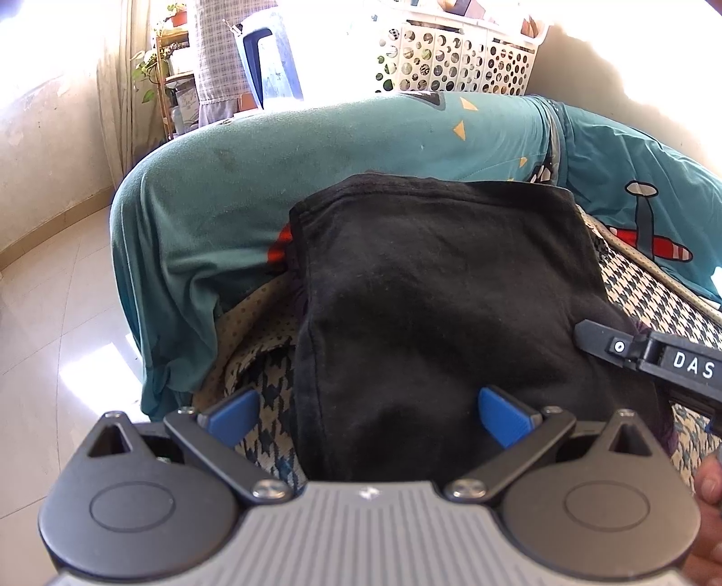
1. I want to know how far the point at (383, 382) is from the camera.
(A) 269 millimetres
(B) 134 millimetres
(B)
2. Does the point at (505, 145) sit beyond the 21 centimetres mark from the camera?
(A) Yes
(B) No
(A)
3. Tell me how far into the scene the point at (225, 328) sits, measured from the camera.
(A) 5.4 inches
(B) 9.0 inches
(B)
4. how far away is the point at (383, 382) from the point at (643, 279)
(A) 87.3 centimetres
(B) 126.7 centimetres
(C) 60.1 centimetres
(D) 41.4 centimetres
(D)
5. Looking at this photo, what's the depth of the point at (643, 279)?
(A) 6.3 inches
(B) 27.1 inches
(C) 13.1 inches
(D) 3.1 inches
(C)
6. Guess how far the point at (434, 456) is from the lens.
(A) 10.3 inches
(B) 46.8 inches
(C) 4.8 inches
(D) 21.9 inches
(C)
